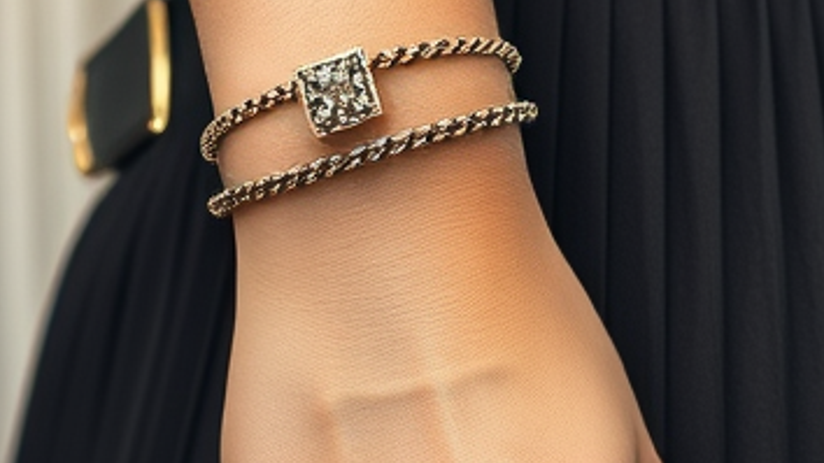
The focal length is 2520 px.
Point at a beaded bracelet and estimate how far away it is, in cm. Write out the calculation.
Position in the image: (368, 154)
Edge pixels: (208, 203), (534, 103)
Span in pixels = √((534 - 208)² + (203 - 103)²) = 341 px
Actual span ≈ 5.9 cm
Distance from the camera = focal length × actual span / span in pixels = 2520 × 5.9 / 341 = 43.6 cm
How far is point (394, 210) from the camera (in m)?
0.431
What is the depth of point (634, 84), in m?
0.477
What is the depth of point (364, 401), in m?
0.427
